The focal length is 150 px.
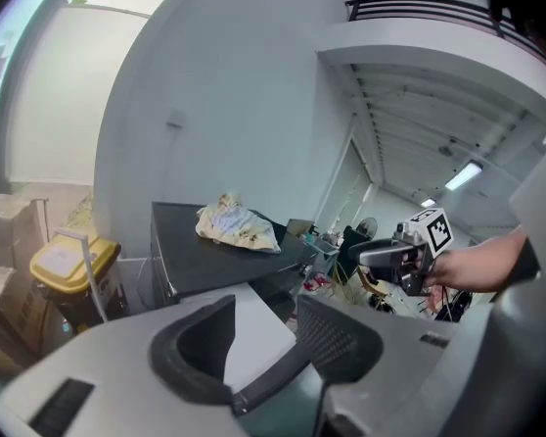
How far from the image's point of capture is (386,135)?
221.3cm

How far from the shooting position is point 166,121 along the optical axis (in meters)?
0.58

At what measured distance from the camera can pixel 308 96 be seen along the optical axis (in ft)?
3.67

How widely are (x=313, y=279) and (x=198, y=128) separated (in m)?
1.42

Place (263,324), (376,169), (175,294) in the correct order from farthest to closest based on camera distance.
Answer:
(376,169), (263,324), (175,294)

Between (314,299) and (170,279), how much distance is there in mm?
282

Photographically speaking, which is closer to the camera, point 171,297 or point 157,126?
point 171,297

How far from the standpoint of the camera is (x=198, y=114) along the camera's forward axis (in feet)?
2.19

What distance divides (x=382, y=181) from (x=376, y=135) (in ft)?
8.88

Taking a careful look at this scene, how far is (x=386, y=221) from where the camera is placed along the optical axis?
14.422ft

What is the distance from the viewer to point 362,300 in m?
2.32

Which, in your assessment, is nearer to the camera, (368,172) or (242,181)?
(242,181)

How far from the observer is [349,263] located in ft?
8.23

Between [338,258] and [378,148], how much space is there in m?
2.67

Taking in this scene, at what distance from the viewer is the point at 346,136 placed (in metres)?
1.91

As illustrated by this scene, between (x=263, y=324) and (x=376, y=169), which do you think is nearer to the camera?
(x=263, y=324)

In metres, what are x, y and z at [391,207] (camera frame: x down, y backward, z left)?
(-0.422, -4.348, -4.103)

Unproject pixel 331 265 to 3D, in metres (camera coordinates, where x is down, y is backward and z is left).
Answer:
(0.628, -1.884, -0.798)

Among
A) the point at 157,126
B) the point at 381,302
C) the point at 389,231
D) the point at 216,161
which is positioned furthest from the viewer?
the point at 389,231

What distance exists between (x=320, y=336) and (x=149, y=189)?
0.95 metres

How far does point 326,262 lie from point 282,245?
1.30m

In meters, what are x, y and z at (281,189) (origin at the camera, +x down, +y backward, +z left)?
(-0.282, -1.418, -0.082)

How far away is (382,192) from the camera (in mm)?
4591
